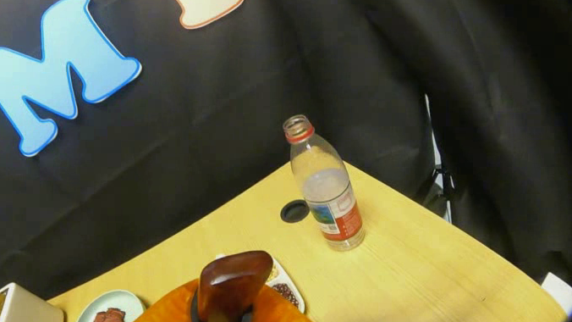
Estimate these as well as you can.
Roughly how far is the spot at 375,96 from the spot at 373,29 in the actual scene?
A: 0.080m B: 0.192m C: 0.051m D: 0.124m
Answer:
B
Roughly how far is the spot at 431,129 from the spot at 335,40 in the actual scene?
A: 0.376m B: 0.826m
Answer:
A
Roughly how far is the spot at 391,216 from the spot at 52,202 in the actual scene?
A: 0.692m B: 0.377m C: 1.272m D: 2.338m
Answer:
A
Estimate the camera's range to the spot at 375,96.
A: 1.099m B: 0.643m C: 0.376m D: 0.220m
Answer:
B
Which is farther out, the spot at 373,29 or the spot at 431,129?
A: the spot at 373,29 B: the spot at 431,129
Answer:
B
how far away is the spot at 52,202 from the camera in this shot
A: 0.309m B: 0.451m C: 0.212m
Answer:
B
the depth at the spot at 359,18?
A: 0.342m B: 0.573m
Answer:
B
